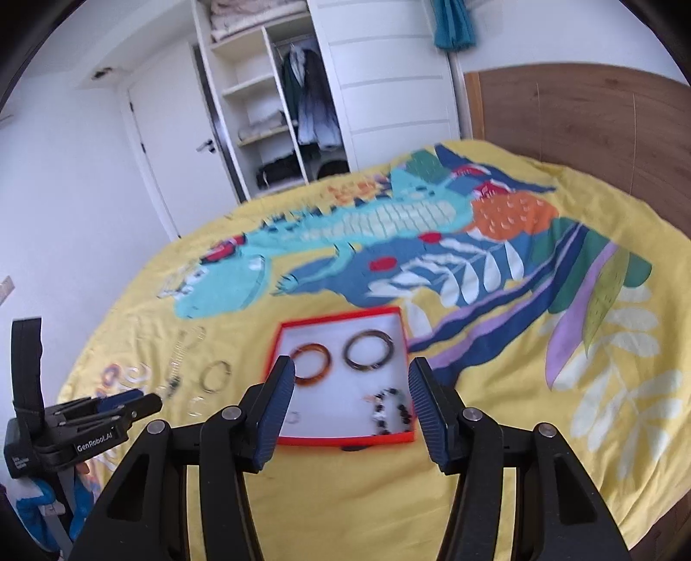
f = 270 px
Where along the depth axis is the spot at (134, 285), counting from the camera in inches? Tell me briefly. About 35.5 in from the camera.
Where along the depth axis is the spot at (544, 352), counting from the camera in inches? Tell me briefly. About 11.5 in from the camera.
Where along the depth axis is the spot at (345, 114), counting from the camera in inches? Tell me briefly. About 50.0 in from the camera.
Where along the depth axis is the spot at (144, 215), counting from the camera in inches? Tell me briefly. About 70.5 in from the camera.
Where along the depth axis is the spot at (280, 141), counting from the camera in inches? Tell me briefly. About 65.0 in from the camera.
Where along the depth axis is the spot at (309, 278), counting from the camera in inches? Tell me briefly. About 23.0 in from the camera.
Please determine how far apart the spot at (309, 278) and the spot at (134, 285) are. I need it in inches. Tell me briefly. 36.9 in
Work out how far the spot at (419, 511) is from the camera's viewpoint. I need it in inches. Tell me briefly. Roughly 8.2 in from the viewpoint.
